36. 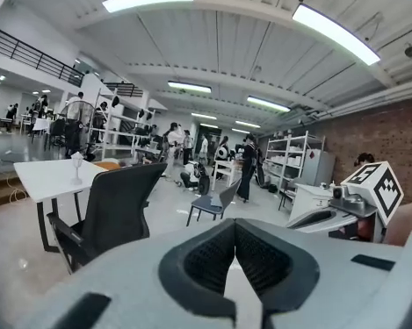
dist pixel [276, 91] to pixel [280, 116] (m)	1.7
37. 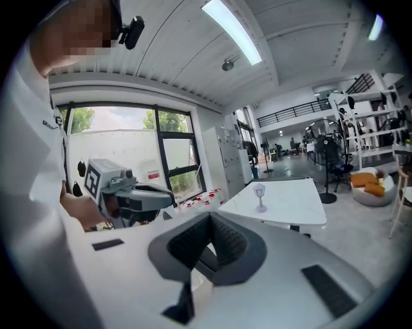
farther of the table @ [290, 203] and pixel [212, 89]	pixel [212, 89]
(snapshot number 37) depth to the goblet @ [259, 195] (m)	0.5
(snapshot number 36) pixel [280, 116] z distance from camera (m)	4.1
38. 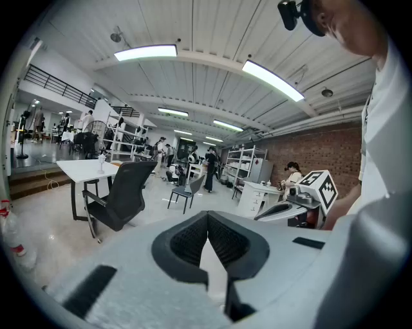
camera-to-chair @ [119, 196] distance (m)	0.6
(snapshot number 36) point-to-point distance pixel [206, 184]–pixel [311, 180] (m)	2.5
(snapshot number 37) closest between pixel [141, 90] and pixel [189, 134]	pixel [141, 90]
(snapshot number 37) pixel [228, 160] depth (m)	2.2
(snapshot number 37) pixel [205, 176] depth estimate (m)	2.5
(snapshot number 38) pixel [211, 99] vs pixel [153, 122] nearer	pixel [211, 99]
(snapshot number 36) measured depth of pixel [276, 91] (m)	2.7
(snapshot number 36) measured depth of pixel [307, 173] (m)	2.6
